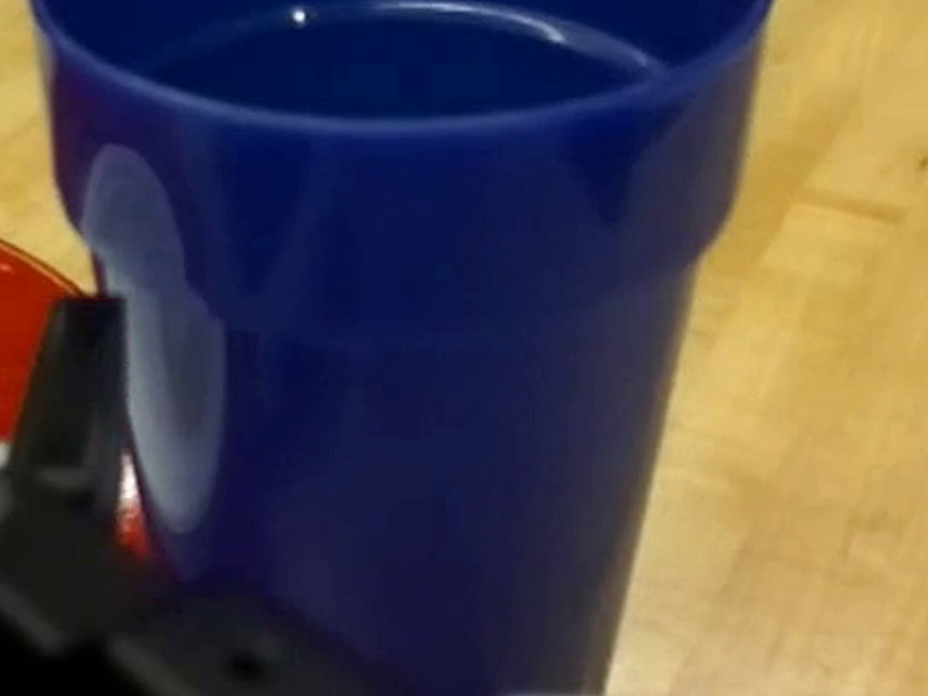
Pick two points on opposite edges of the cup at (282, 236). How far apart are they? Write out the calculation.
Actual size ≈ 7.4 cm
Endpoints: (59, 196), (685, 310)
Apparent size = √((685 - 59)² + (310 - 196)²) = 636 px
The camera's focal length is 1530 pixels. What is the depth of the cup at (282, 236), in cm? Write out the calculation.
Depth = focal length × actual size / apparent size = 1530 × 7.4 / 636 = 17.8 cm
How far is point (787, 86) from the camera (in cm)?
48.4
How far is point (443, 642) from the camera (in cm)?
19.4
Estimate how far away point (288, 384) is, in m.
0.170
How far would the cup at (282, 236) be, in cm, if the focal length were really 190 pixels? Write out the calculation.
Depth = focal length × actual size / apparent size = 190 × 7.4 / 636 = 2.2 cm
